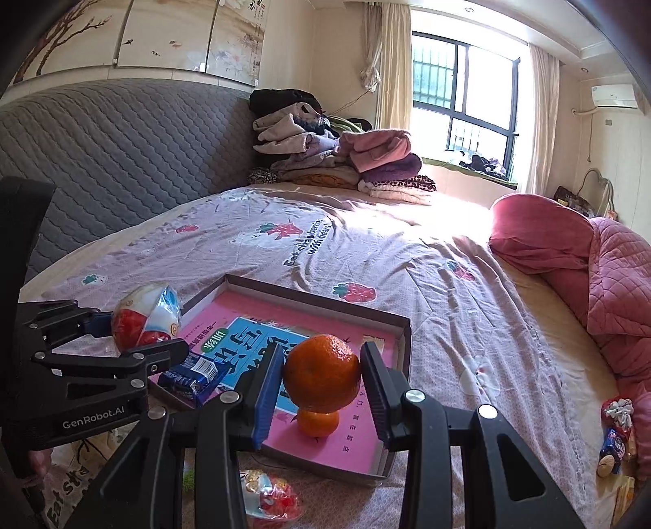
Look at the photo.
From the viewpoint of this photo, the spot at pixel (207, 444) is 0.054 meters away.
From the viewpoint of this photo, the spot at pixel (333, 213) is 0.740 meters away.
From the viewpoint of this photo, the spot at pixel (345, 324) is 0.346 meters away.
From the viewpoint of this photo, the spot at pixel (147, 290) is 0.143 meters away.
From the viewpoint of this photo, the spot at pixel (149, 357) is 0.116 meters away.
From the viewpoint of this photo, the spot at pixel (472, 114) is 2.228 meters away.
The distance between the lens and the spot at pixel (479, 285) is 0.458 meters.
